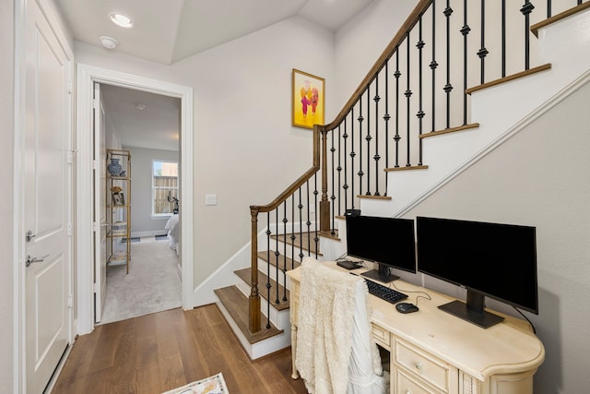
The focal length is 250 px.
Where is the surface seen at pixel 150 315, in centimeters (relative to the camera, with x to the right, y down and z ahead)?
(-154, 126, 268)

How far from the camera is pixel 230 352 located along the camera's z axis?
207 centimetres

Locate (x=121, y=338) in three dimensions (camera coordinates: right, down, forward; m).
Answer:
(-1.56, 1.27, 2.26)

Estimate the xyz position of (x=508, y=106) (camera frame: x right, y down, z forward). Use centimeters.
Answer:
(103, -44, 122)

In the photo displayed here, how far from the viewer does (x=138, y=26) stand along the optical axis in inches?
81.3

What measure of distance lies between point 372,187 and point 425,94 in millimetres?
1182

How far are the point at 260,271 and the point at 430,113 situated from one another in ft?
8.30

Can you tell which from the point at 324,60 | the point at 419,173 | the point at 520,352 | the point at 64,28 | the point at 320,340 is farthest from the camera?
the point at 324,60

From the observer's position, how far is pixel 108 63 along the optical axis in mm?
2398

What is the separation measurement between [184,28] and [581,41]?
8.61 feet

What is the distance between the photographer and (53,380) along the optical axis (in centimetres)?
174

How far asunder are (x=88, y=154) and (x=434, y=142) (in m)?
2.86

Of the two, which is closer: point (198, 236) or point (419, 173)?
point (419, 173)

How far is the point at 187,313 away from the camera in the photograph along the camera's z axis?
2725 mm

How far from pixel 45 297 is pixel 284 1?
11.2 ft

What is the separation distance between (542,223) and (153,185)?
330 inches

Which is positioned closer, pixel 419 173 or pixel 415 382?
pixel 415 382

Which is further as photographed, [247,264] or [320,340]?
[247,264]

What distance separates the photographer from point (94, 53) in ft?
7.70

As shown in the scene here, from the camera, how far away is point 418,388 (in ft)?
3.44

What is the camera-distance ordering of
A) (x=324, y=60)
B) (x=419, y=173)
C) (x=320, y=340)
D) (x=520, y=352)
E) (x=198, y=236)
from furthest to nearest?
(x=324, y=60) > (x=198, y=236) > (x=419, y=173) > (x=320, y=340) > (x=520, y=352)

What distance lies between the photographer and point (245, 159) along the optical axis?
3125 millimetres

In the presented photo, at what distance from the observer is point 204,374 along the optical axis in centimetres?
183
